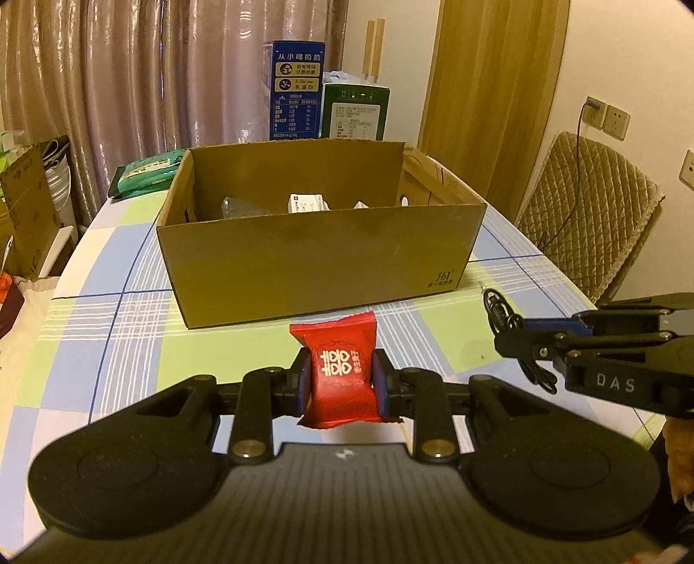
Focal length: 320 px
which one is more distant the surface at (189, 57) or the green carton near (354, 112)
the surface at (189, 57)
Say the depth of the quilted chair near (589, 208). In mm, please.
730 mm
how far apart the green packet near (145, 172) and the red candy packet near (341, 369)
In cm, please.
60.1 cm
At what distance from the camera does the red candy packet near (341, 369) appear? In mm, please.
143 mm
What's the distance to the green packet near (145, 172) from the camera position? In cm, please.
52.7 cm
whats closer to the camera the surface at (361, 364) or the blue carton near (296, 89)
the surface at (361, 364)
